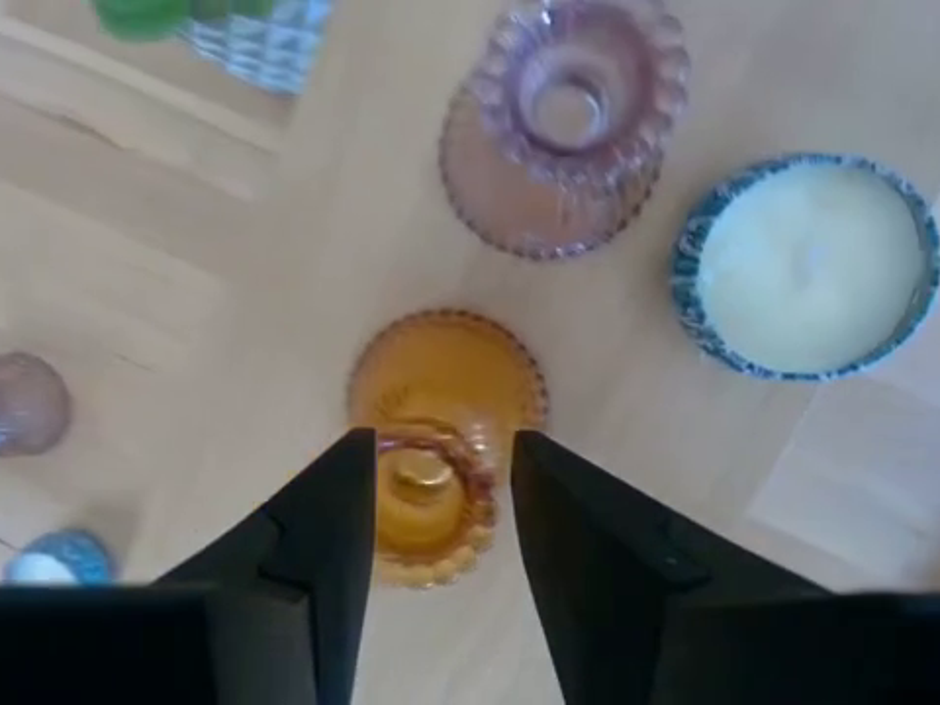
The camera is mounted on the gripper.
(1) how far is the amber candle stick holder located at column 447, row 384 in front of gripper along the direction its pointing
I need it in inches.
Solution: roughly 3.7 in
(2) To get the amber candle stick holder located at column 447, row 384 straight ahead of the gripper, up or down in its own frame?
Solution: down
